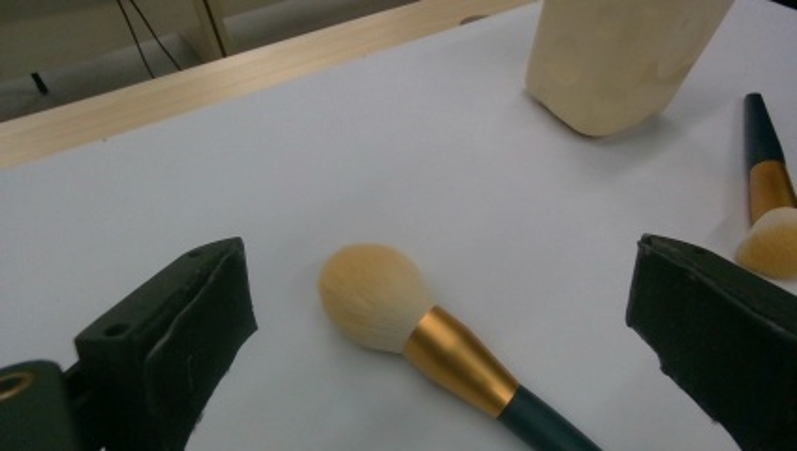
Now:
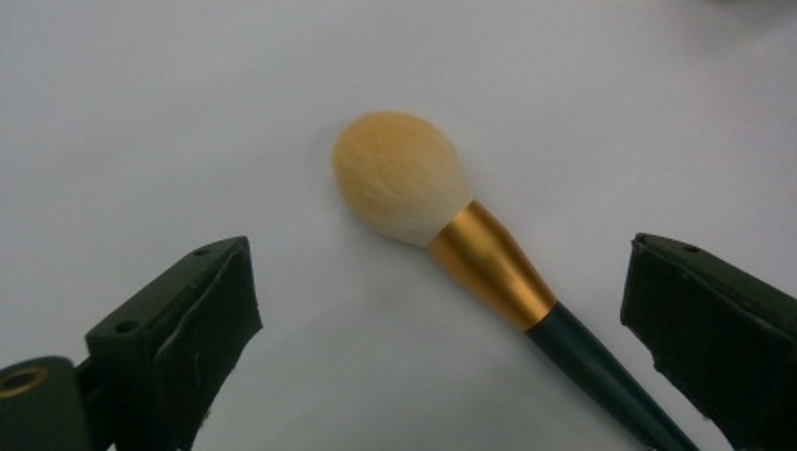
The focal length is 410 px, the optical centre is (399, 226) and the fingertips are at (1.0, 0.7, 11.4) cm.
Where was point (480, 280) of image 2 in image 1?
[450, 373]
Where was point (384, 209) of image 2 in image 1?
[362, 320]
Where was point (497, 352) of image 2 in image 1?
[475, 443]
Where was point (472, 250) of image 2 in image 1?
[439, 346]
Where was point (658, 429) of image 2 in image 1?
out of view
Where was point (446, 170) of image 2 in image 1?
[410, 281]
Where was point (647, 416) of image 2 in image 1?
out of view
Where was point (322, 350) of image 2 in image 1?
out of view
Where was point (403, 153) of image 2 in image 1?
[373, 271]
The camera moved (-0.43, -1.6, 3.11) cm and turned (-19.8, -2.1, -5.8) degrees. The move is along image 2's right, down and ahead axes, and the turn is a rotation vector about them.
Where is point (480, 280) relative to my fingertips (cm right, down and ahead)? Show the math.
Same point in image 1: (450, 373)
Lens distortion: small
With the camera's turn undone = (450, 373) rotated by (19.8, 2.1, 5.8) degrees = (455, 231)
Disparity in y = 231 - 280 = -49 px
Pixels from centre = 231 - 226 = 5 px
Depth = (focal length * move down - pixels from centre * move ahead) / disparity = (410 * (-1.6) - 5 * 3.11) / (-49) = (-656 - 15.55) / (-49) = -671.55 / (-49) = 13.7 cm
Right of the camera = (x - centre x) * depth / focal length = (480 - 399) * 13.7 / 410 = 2.7 cm
Down from the camera = (y - centre y) * depth / focal length = (280 - 226) * 13.7 / 410 = 1.8 cm
Offset = (right, down, depth) - fingertips = (2.7, 1.8, 13.7) - (1.0, 0.7, 11.4) = (1.7, 1.1, 2.3) cm
Is that point where the fingertips would close? no
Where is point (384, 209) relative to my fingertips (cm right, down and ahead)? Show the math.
Same point in image 1: (362, 320)
Lens distortion: small
With the camera's turn undone = (362, 320) rotated by (19.8, 2.1, 5.8) degrees = (376, 173)
Disparity in y = 173 - 209 = -36 px
Pixels from centre = 173 - 226 = -53 px
Depth = (focal length * move down - pixels from centre * move ahead) / disparity = (410 * (-1.6) - (-53) * 3.11) / (-36) = (-656 - (-164.83)) / (-36) = -491.17 / (-36) = 13.6 cm
Right of the camera = (x - centre x) * depth / focal length = (384 - 399) * 13.6 / 410 = -0.5 cm
Down from the camera = (y - centre y) * depth / focal length = (209 - 226) * 13.6 / 410 = -0.6 cm
Offset = (right, down, depth) - fingertips = (-0.5, -0.6, 13.6) - (1.0, 0.7, 11.4) = (-1.5, -1.3, 2.2) cm
Is that point where the fingertips would close? no
